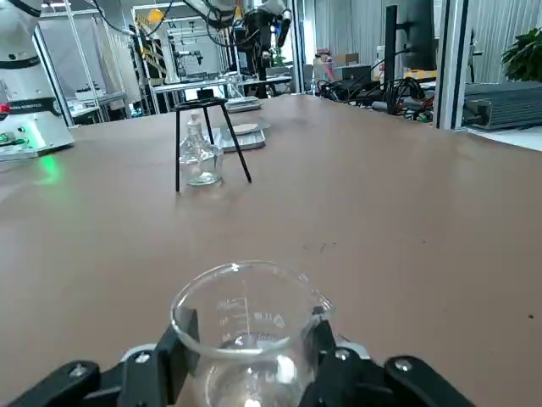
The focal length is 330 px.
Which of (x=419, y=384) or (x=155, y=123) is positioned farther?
(x=155, y=123)

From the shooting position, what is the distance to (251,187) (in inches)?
19.38

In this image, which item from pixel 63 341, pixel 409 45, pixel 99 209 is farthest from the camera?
pixel 409 45

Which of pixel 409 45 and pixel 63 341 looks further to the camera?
pixel 409 45

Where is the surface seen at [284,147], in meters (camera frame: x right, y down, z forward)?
(0.026, -0.123, 0.699)

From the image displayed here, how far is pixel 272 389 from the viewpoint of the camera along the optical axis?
151 mm

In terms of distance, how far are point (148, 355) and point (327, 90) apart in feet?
4.83

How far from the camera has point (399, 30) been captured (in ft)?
4.33

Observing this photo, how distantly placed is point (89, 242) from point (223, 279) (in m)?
0.27

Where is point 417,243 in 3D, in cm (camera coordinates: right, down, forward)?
(13.5, 3.6, 30.3)

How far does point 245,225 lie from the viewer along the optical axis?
14.90 inches

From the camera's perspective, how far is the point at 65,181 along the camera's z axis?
64.9 centimetres

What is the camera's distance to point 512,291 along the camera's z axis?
23.2 centimetres

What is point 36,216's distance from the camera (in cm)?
47.6

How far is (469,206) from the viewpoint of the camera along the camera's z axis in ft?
1.18

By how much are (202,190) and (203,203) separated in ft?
0.18

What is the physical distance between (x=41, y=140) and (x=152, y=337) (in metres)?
0.95
